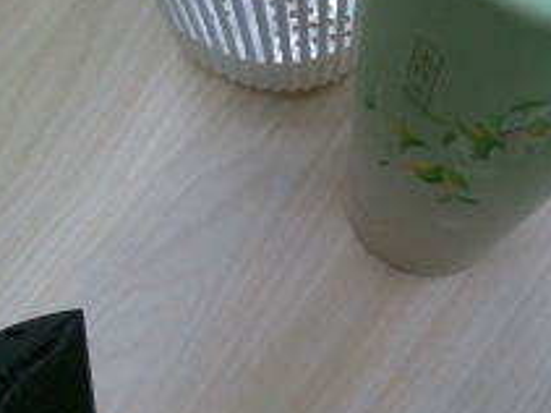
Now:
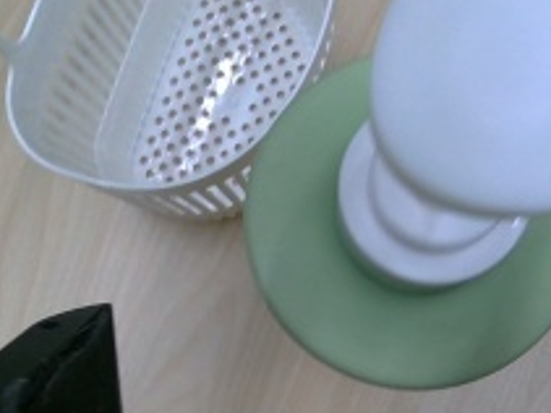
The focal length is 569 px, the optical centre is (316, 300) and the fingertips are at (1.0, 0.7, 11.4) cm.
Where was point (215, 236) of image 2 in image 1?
[266, 110]
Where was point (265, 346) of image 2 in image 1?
[293, 238]
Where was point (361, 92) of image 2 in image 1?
out of view
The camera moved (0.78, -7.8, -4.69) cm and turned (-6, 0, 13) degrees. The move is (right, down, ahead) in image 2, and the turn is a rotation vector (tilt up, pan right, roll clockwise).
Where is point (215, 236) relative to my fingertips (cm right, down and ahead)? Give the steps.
In image 1: (266, 110)
Lens distortion: small
Without the rotation = (266, 110) rotated by (6, 0, -13) degrees = (214, 59)
Shift in y = 59 - 236 = -177 px
Pixels from centre = 59 - 300 = -241 px
Depth = (focal length * move down - pixels from centre * move ahead) / shift = (569 * (-7.8) - (-241) * (-4.69)) / (-177) = (-4438.2 - 1130.29) / (-177) = -5568.49 / (-177) = 31.5 cm
Right of the camera = (x - centre x) * depth / focal length = (215 - 316) * 31.5 / 569 = -5.6 cm
Down from the camera = (y - centre y) * depth / focal length = (236 - 300) * 31.5 / 569 = -3.5 cm
Offset = (right, down, depth) - fingertips = (-5.6, -3.5, 31.5) - (1.0, 0.7, 11.4) = (-6.6, -4.2, 20.1) cm
Is that point where the fingertips would close? no
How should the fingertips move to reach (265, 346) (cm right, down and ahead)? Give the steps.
In image 1: (293, 238)
Lens distortion: small
Without the rotation = (293, 238) rotated by (6, 0, -13) degrees = (272, 184)
Shift in y = 184 - 346 = -162 px
Pixels from centre = 184 - 300 = -116 px
Depth = (focal length * move down - pixels from centre * move ahead) / shift = (569 * (-7.8) - (-116) * (-4.69)) / (-162) = (-4438.2 - 544.04) / (-162) = -4982.24 / (-162) = 30.8 cm
Right of the camera = (x - centre x) * depth / focal length = (265 - 316) * 30.8 / 569 = -2.8 cm
Down from the camera = (y - centre y) * depth / focal length = (346 - 300) * 30.8 / 569 = 2.5 cm
Offset = (right, down, depth) - fingertips = (-2.8, 2.5, 30.8) - (1.0, 0.7, 11.4) = (-3.8, 1.8, 19.4) cm
Is that point where the fingertips would close? no
